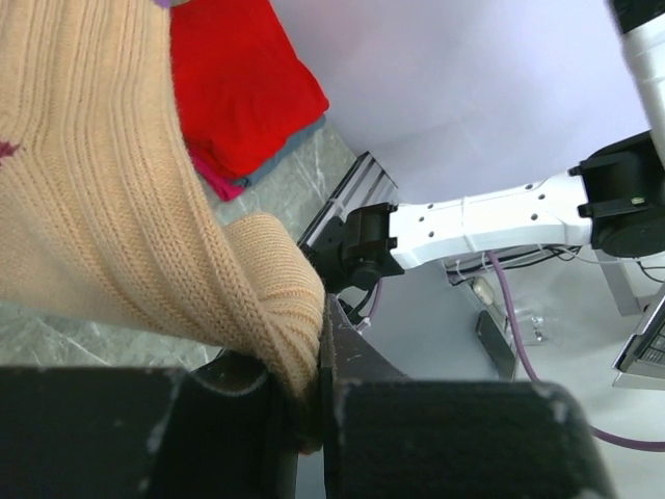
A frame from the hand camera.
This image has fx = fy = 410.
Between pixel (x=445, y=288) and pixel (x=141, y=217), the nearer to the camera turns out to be pixel (x=141, y=217).
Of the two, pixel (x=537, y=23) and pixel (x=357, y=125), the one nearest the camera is pixel (x=537, y=23).
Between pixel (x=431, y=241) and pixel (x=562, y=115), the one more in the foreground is pixel (x=431, y=241).
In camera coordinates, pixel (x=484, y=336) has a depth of 83.5 cm.
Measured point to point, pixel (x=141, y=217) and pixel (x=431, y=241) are 37.7 cm apart.
